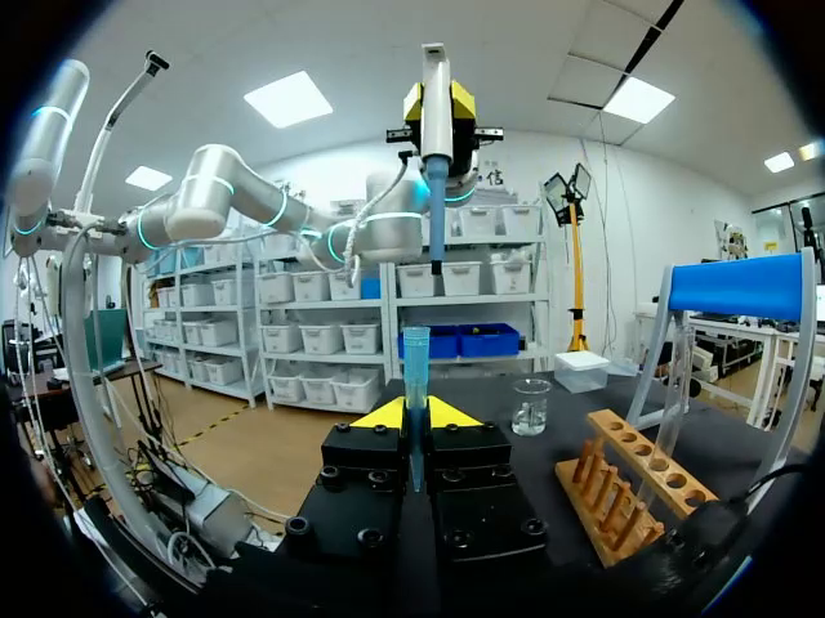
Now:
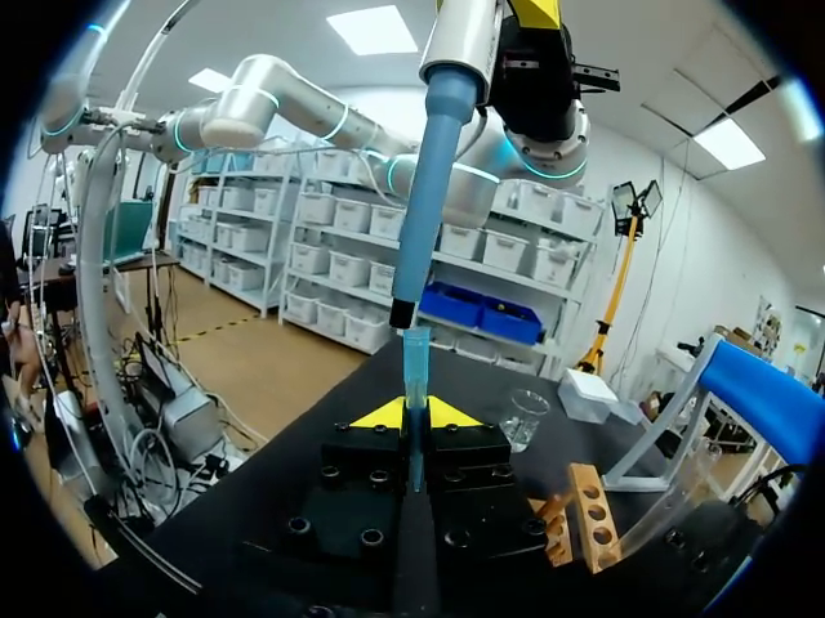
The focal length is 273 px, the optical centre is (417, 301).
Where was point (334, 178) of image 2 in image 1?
[284, 254]
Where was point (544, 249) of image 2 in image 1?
[498, 263]
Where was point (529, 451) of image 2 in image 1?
[546, 429]
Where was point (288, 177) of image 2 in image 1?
[240, 263]
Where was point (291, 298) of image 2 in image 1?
[275, 380]
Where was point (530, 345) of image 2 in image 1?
[514, 355]
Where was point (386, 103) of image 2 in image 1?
[314, 171]
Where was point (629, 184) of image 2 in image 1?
[557, 176]
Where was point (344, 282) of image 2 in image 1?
[321, 352]
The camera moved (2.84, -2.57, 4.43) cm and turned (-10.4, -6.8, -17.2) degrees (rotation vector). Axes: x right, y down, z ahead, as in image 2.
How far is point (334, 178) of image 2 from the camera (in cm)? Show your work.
In image 1: (284, 254)
Lens distortion: too large to triangulate
Estimated depth ≈ 197.6 cm
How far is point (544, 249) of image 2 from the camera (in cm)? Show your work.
In image 1: (498, 263)
Lens distortion: too large to triangulate
Estimated depth ≈ 161.3 cm
